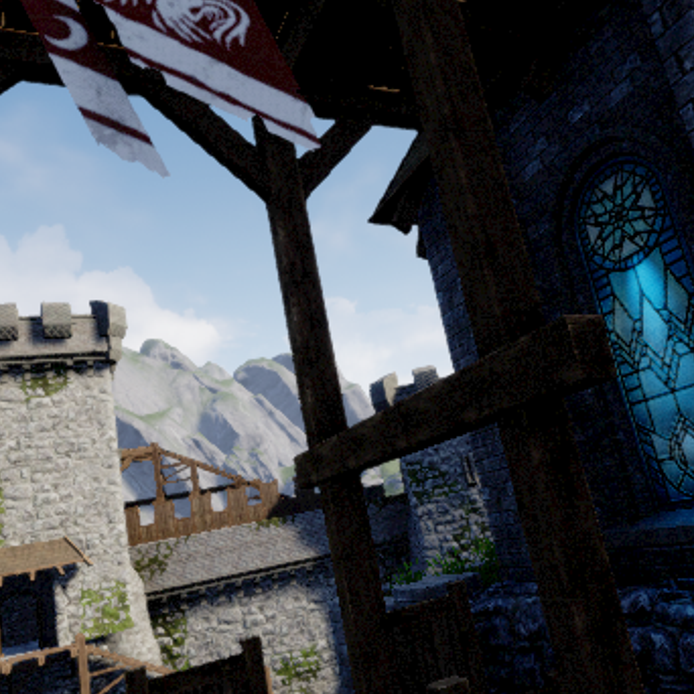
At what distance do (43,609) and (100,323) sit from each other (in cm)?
1472

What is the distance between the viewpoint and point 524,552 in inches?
333

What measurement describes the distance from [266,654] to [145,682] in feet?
111

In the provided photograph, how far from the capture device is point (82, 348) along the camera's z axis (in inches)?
1403

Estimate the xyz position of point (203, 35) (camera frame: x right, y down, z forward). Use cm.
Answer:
(-88, -194, 414)

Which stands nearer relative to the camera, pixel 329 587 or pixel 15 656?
pixel 15 656

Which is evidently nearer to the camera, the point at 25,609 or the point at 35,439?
the point at 35,439

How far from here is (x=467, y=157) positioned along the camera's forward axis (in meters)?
3.98

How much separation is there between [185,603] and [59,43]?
3634 centimetres

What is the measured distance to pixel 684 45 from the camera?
5586 mm

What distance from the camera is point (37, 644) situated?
34800 millimetres

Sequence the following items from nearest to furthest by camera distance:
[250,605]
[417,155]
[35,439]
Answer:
[417,155]
[35,439]
[250,605]

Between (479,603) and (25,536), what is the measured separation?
98.3 ft

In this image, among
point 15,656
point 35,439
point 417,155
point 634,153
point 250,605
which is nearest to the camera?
point 634,153

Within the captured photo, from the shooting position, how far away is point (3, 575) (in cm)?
3064

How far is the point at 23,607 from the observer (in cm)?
3802

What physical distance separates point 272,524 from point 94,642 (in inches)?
415

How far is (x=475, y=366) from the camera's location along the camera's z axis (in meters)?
3.80

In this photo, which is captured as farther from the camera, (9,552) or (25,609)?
(25,609)

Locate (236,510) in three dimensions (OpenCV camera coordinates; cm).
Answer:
(-635, 951, 3792)

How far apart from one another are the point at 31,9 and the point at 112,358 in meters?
34.1

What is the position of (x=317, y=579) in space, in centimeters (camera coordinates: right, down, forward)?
(-163, 1342, 3735)

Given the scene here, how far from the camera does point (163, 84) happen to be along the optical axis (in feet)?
22.3
